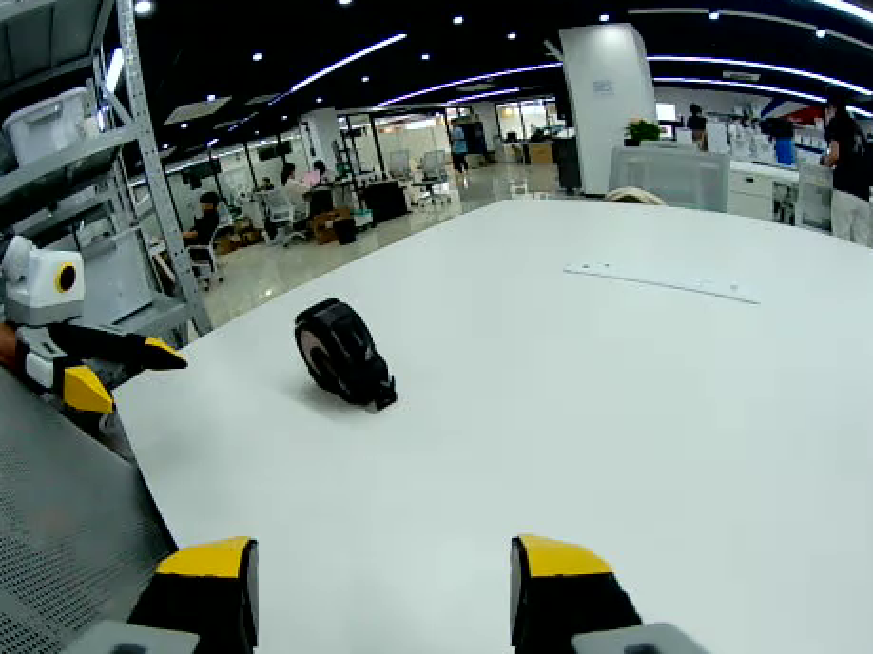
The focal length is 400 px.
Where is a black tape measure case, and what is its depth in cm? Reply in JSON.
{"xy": [345, 362], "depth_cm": 33.8}
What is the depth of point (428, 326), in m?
0.472
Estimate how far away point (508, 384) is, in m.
0.335
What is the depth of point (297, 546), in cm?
23.1
